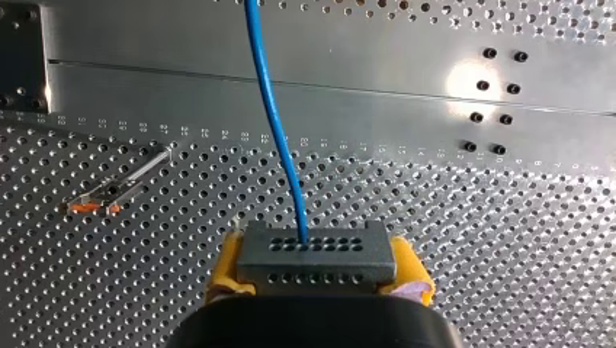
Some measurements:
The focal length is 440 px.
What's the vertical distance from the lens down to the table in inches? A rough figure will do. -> 17 in.
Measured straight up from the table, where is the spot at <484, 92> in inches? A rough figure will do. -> 0 in.
